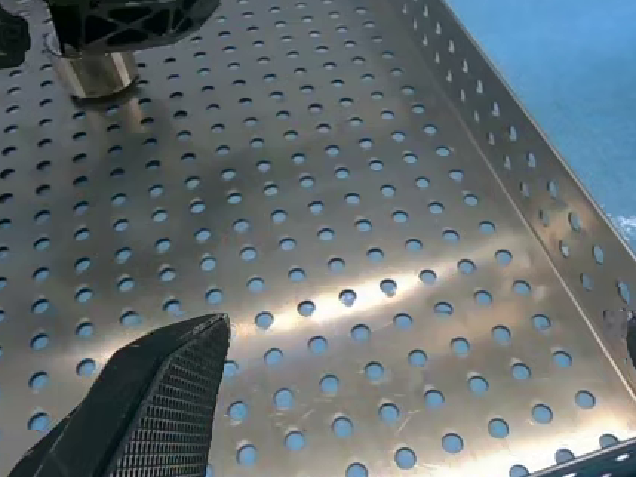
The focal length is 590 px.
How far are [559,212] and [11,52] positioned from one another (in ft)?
0.721

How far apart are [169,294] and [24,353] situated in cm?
5.5

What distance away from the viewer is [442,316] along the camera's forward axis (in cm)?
21.9

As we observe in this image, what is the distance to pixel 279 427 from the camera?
0.637 ft

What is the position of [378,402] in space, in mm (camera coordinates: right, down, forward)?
(21, 56, 198)

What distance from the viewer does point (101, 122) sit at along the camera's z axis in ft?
0.999

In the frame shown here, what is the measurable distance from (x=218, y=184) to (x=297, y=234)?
0.048 m

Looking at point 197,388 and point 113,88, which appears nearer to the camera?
point 197,388

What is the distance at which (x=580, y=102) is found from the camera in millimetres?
305

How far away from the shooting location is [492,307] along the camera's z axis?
0.219 meters

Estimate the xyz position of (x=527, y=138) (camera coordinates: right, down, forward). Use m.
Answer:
(0.085, -0.041, 0.236)

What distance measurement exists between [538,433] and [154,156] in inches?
8.14

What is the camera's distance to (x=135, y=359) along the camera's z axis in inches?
3.08

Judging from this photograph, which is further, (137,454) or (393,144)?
(393,144)

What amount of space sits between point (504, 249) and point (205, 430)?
0.175m

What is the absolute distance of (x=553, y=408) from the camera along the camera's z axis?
0.191m

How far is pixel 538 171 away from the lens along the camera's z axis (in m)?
0.230

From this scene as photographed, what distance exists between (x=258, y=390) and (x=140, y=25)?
0.162 meters

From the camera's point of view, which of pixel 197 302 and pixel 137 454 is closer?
pixel 137 454

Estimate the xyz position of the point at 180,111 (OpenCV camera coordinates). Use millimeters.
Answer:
(-70, -65, 308)

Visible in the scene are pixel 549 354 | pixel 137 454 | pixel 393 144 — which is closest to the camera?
pixel 137 454

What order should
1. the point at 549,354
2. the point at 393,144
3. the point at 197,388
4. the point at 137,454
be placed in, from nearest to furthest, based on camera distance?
the point at 137,454 → the point at 197,388 → the point at 549,354 → the point at 393,144

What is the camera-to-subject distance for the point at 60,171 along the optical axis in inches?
11.19
